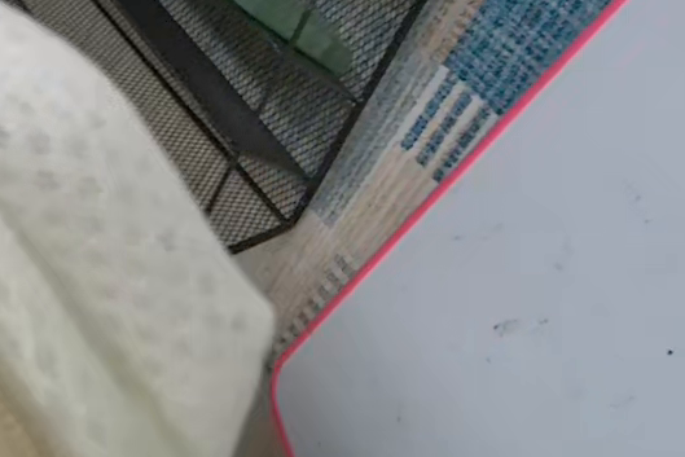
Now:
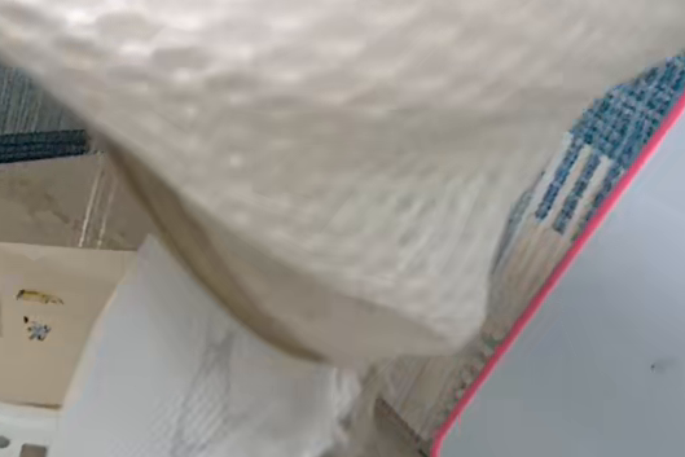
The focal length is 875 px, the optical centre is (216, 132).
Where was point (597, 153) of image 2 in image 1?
[469, 91]
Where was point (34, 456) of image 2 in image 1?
out of view
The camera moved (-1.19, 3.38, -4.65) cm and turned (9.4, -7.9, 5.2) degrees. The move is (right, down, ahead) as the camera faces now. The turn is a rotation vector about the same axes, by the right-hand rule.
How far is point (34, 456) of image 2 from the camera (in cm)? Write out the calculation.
In image 1: out of view, so can't triangulate
Estimated depth ≈ 47.5 cm
